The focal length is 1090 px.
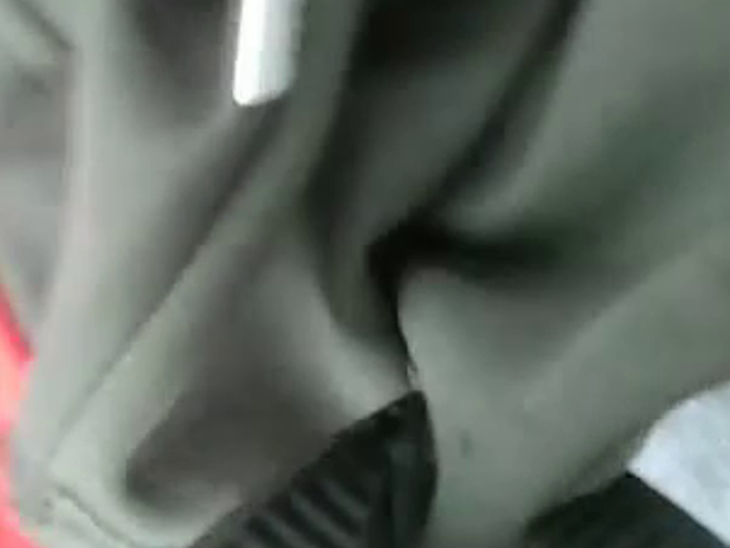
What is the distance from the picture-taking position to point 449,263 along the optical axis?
15.0cm

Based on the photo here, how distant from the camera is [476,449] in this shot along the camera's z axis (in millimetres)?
128

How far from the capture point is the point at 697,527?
0.360ft

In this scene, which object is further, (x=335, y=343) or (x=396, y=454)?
(x=335, y=343)

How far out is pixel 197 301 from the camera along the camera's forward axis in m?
0.149

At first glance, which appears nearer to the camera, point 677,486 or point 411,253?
point 411,253

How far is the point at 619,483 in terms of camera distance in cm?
12.1

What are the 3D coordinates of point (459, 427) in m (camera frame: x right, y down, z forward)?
(0.011, 0.018, 0.130)

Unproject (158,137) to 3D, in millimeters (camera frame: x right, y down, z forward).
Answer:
(-27, -18, 148)

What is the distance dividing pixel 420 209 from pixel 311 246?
1.6 centimetres

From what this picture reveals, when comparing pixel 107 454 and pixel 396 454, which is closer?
pixel 396 454

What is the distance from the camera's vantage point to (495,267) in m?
0.147

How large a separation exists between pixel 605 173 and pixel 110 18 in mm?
70

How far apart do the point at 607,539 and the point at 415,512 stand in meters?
0.027

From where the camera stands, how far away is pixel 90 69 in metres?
0.155

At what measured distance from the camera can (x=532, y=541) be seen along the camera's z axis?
0.380 ft

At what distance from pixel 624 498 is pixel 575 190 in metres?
0.044

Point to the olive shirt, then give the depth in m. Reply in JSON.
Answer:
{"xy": [719, 27], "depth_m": 0.134}
